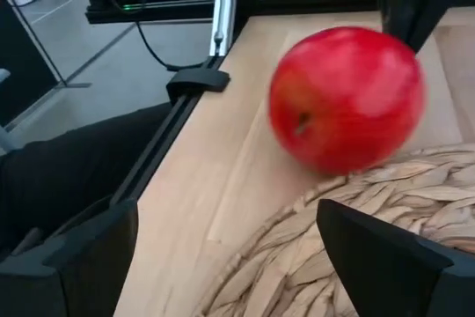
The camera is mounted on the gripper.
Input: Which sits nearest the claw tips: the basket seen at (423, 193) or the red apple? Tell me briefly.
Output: closer: the red apple
